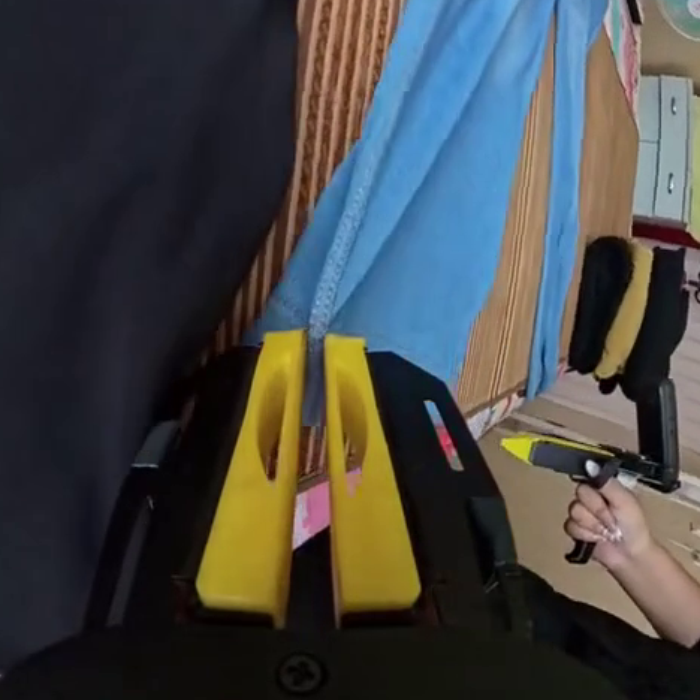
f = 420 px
How far is pixel column 506, row 334 from me, looking through this camera? No need to be exact.
Approximately 49 centimetres.
Depth-wise, pixel column 670, row 147 or pixel column 540, row 235: which comes first?
Pixel column 540, row 235.
is pixel column 557, row 78 nearer to camera compared to pixel column 594, row 266
Yes.
Say which is more distant from the camera: pixel column 477, row 356 or pixel column 320, row 93.
Pixel column 477, row 356.
